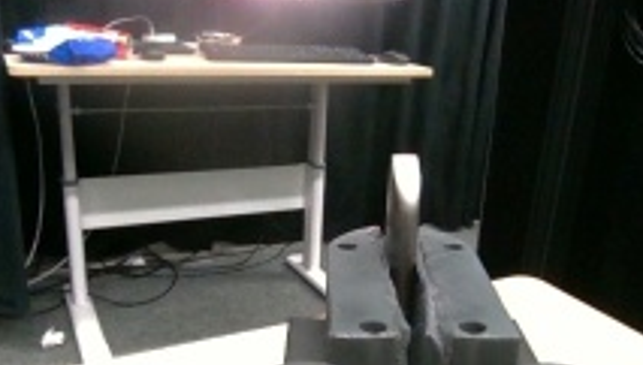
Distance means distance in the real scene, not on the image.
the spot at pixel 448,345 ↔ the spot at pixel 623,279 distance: 1.59 m
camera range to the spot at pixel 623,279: 1.50 m
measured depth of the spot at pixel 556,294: 0.69 m
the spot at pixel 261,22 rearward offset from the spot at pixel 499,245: 0.42 m
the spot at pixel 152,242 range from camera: 2.21 m
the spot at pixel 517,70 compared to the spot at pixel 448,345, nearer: the spot at pixel 448,345
